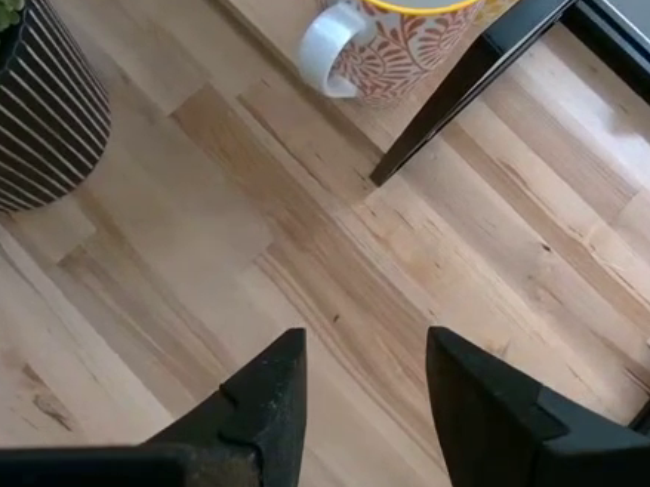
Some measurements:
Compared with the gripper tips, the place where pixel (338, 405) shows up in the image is lower.
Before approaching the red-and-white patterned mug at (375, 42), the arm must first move 1.1 centimeters right and 7.4 centimeters up.
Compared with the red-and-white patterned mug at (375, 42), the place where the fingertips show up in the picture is lower.
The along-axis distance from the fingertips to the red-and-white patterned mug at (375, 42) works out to 14.2 centimeters.
